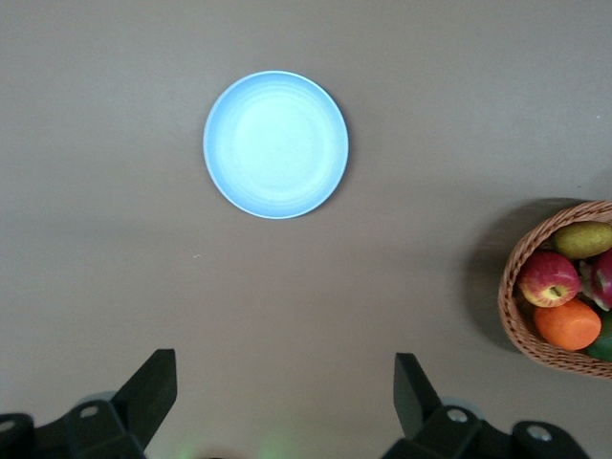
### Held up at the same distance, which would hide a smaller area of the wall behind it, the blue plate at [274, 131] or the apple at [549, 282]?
the apple

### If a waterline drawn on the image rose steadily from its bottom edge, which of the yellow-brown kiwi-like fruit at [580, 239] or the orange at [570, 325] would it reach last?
the yellow-brown kiwi-like fruit

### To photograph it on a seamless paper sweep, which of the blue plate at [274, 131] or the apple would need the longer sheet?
the blue plate

